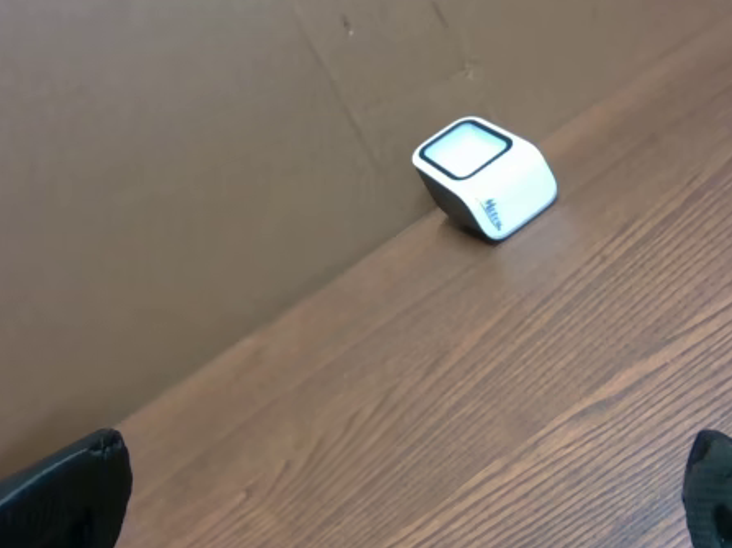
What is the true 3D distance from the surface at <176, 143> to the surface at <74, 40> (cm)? Roughly 12.8 centimeters.
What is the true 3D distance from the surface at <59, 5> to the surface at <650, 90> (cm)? Roughly 62.8 centimeters.
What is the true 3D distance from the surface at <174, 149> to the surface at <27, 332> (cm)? Roughly 26.5 centimeters.
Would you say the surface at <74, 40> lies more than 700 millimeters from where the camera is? no
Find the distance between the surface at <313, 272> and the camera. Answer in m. Its depth is about 0.654 meters.
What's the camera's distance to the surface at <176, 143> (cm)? 57.6 centimeters.
